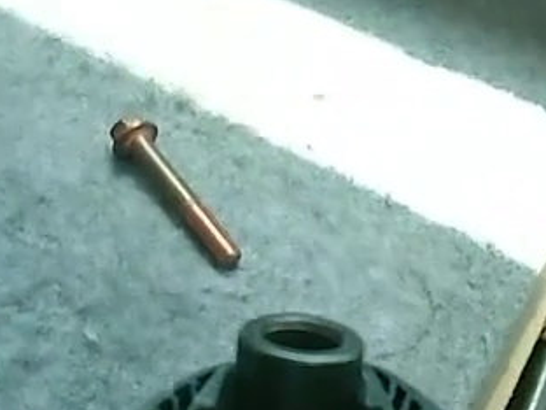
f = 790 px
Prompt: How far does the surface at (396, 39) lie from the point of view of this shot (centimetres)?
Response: Approximately 40 cm.

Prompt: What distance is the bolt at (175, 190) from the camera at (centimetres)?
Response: Approximately 32 cm.

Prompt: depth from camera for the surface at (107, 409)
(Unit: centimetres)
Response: Approximately 27 cm.

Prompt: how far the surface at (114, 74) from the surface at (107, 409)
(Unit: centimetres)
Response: Approximately 16 cm.

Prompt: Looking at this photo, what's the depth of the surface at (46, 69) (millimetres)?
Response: Approximately 363 mm.

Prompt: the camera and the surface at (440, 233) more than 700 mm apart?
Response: No.

